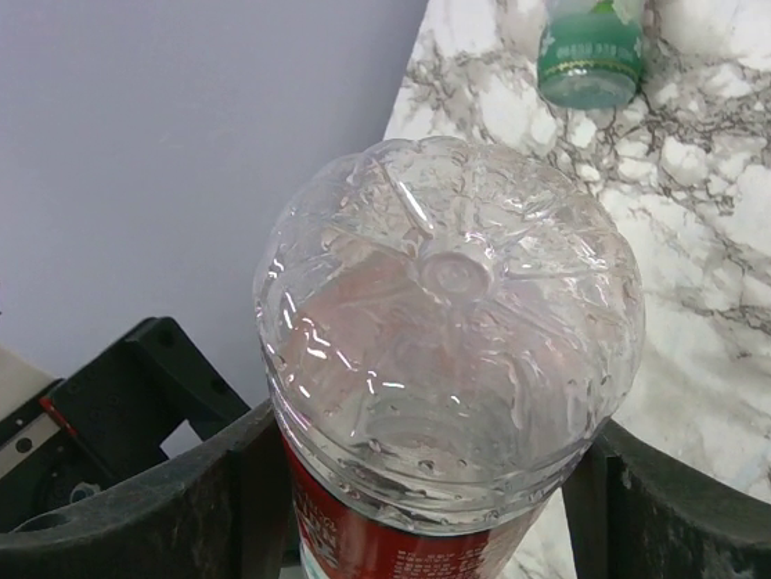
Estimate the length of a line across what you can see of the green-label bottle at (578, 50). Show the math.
Real span ≈ 6.2 cm
Endpoints: (540, 50), (642, 50)
Apparent span = 642 - 540 = 102 px
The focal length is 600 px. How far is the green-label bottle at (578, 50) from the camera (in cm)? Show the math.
Depth = focal length · real span / apparent span = 600 · 6.2 / 102 = 36.5 cm
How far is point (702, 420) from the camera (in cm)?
33.8
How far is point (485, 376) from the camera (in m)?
0.090
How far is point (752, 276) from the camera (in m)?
0.322
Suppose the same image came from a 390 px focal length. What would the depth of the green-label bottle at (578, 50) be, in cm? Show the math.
Depth = focal length · real span / apparent span = 390 · 6.2 / 102 = 23.7 cm
